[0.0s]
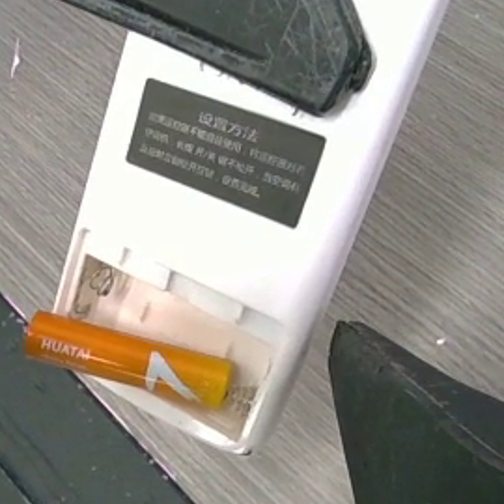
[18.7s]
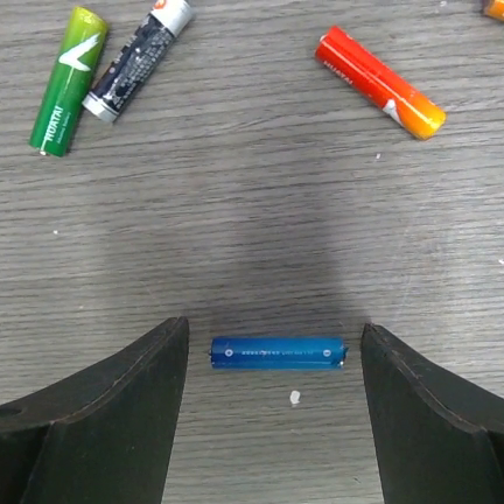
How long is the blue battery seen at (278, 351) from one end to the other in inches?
It measures roughly 1.7 inches.

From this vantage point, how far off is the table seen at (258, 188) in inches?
Around 5.7 inches.

